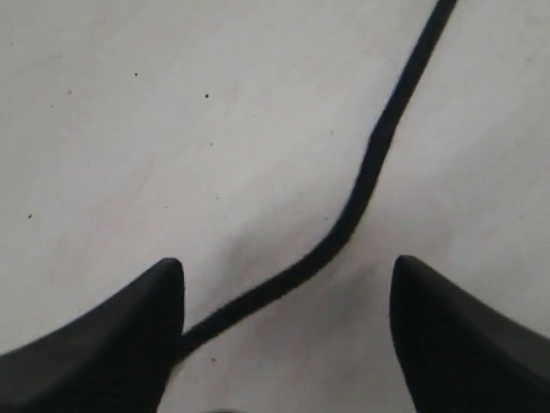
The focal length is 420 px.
The depth of the spot at pixel <126, 268> is 17.3 cm.
Between the spot at pixel <322, 234> and the spot at pixel <210, 39>, the distance is 9.4 cm.
The distance between the lens and the spot at pixel <210, 39> is 17.9 cm.
The spot at pixel <356, 91> is at a depth of 16.7 cm.
When the spot at pixel <322, 234> and the spot at pixel <101, 354> are compared by distance to the camera, the closer is the spot at pixel <101, 354>.
In this image, the depth of the spot at pixel <83, 293> is roughly 17.5 cm.
From the lens, the spot at pixel <48, 342> is about 7.3 cm away.
Straight-line distance, the spot at pixel <356, 91> to the spot at pixel <48, 342>: 13.4 cm.
